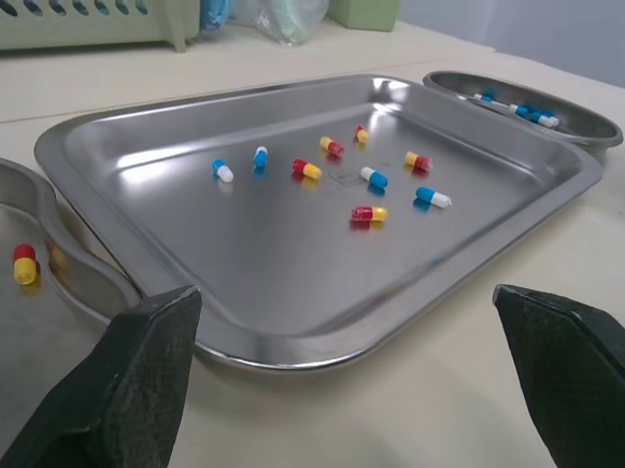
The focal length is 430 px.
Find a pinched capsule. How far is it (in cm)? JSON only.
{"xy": [369, 214], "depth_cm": 22.5}
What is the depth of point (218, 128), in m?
0.279
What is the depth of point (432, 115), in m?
0.358
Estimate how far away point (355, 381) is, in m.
0.145
